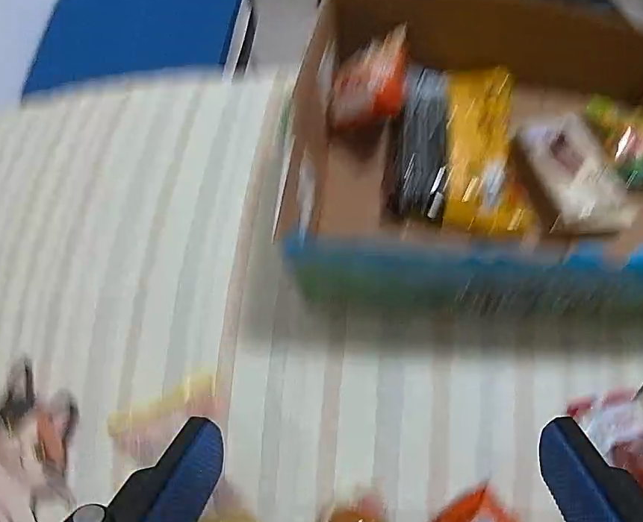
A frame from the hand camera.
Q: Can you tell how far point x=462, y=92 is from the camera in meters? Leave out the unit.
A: 0.370
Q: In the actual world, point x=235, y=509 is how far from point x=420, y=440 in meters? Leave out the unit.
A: 0.142
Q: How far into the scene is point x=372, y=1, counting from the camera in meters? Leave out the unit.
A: 0.332
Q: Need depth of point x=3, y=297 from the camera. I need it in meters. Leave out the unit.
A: 0.365
